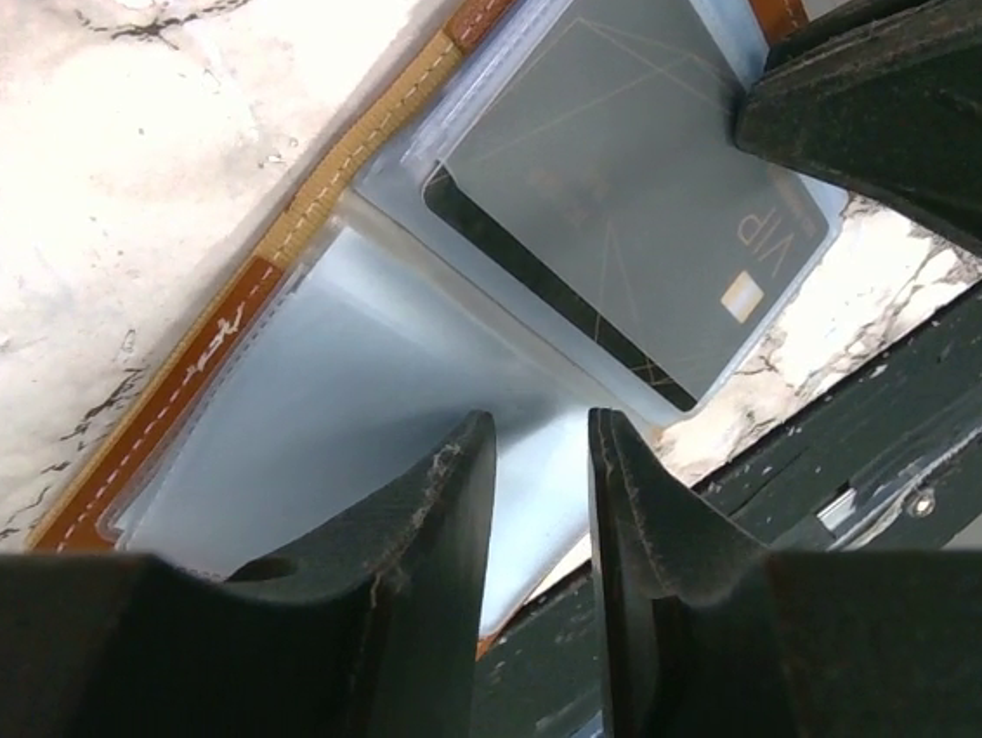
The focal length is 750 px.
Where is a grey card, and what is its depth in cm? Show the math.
Position in the image: (601, 190)
Edge pixels: (553, 304), (735, 78)
Apparent size = sqrt((735 - 553)^2 + (304 - 78)^2) = 290 px
Actual size: about 5.4 cm
Depth = focal length * actual size / apparent size = 750 * 5.4 / 290 = 14.0 cm
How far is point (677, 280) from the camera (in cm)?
15.3
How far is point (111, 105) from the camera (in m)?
0.099
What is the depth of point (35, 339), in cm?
10.6
